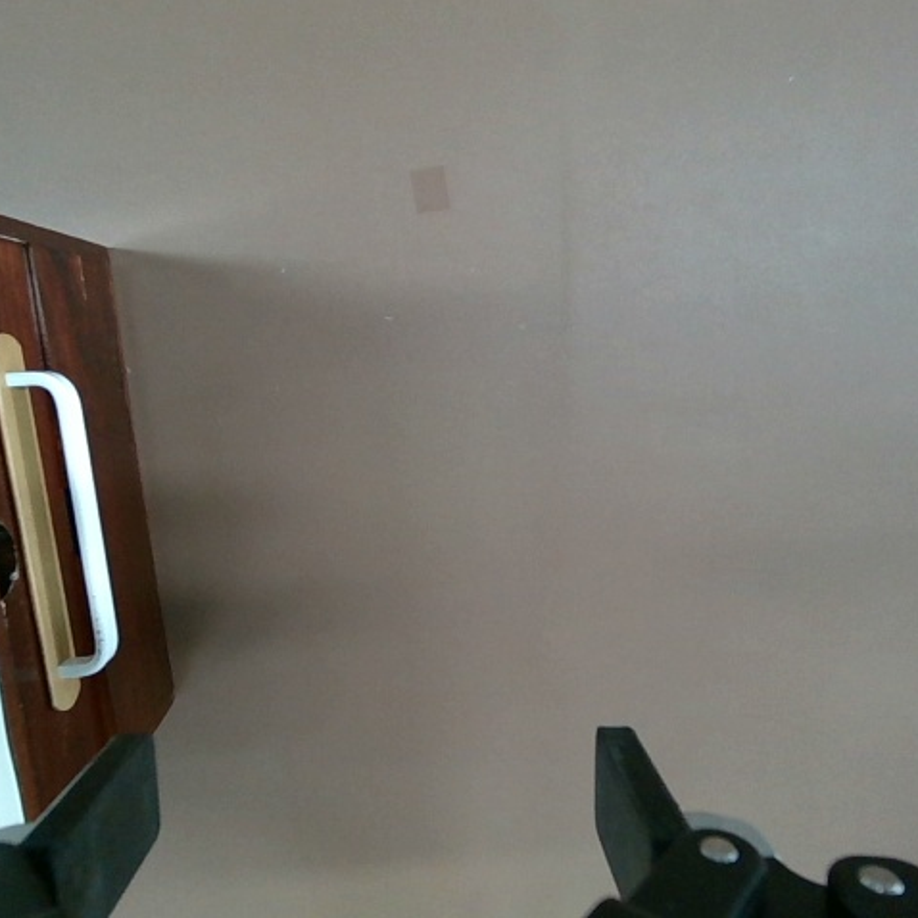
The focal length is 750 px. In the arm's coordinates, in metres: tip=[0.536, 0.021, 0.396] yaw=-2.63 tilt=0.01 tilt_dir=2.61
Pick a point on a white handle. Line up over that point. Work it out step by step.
White handle: pixel (77, 456)
Going straight down, the gripper lands at: (404, 445)
Offset right in the picture ≈ -0.171 m
Offset up in the picture ≈ 0.019 m
Picture right, in the arm's axes = (cos(yaw), sin(yaw)) = (cos(-2.63), sin(-2.63)) = (-0.872, -0.490)
Picture up, in the arm's axes = (-sin(yaw), cos(yaw)) = (0.490, -0.872)
Move = offset right × picture right + offset up × picture up = -0.171 × (-0.872, -0.490) + 0.019 × (0.490, -0.872) = (0.158, 0.067) m
Target = tip + move = (0.536, 0.021) + (0.158, 0.067) = (0.694, 0.088) m
Length of the move = √(0.158² + 0.067²) = 0.172 m
Lined up already (within 0.02 m)? 0.172 ≥ 0.02, so no
